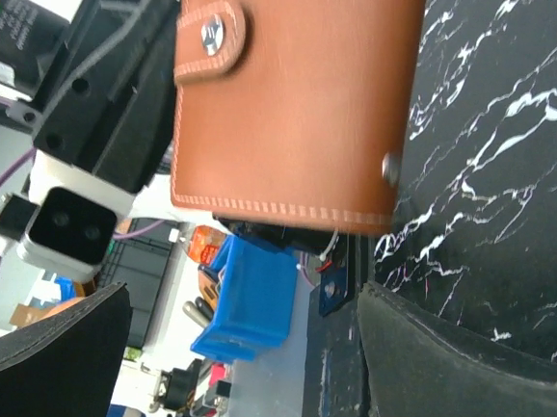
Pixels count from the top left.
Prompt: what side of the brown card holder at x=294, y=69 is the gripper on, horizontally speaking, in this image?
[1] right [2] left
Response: [2] left

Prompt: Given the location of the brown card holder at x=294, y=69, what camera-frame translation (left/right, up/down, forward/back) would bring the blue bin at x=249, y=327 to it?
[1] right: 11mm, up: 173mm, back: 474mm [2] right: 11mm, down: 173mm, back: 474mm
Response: [1] right: 11mm, up: 173mm, back: 474mm

